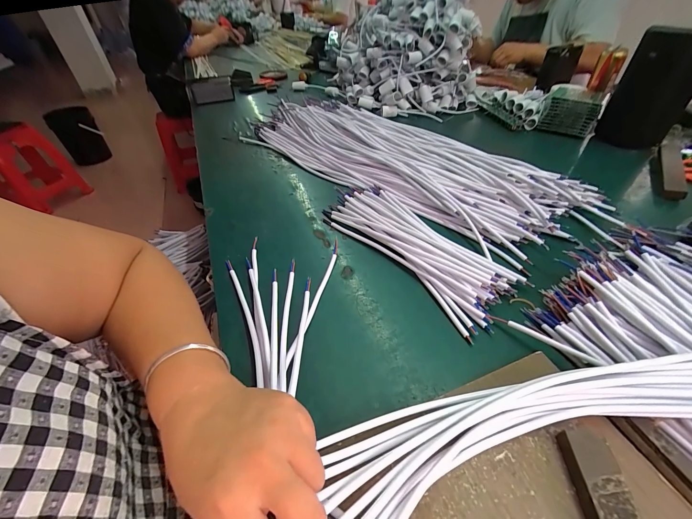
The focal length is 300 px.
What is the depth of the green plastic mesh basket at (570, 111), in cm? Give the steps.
Edge pixels: (542, 104), (597, 119)
True size ≈ 13.4 cm
Size in the image = √((597 - 542)² + (119 - 104)²) = 57 px
Depth = focal length × true size / size in the image = 300 × 13.4 / 57 = 70.5 cm
